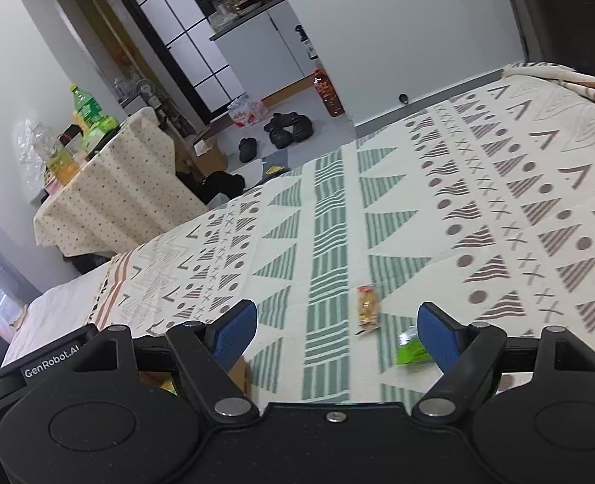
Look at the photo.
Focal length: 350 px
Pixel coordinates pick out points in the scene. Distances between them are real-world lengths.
d(pixel (132, 72), pixel (320, 288)):
10.8 ft.
sensor-to-pixel (583, 276) distance:
0.7 ft.
sensor-to-pixel (307, 291) distance:
1.4 ft.
closer to viewer pixel (225, 22) vs pixel (132, 72):
Pixel (225, 22).
pixel (320, 288) range from camera:
1.3 ft.
